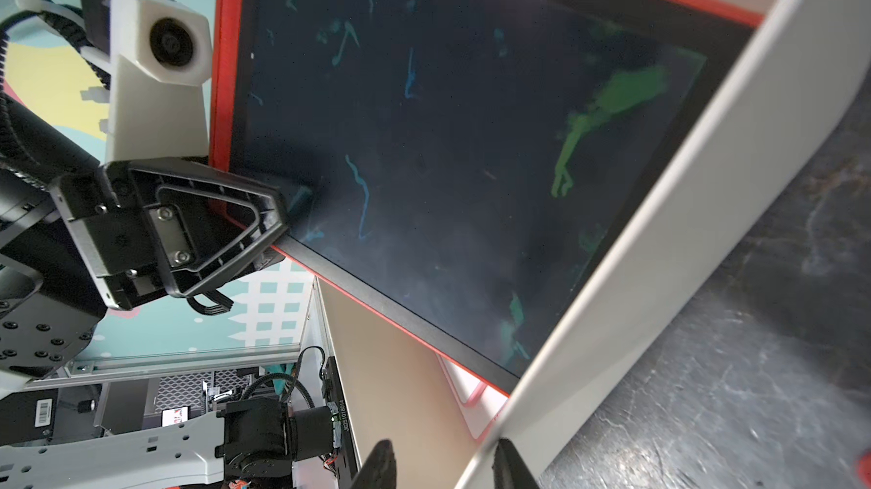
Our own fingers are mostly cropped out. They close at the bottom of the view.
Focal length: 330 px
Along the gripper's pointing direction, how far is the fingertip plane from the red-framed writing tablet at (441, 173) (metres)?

around 0.062 m

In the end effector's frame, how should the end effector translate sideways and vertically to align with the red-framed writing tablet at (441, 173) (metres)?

0.003 m left / 0.067 m up

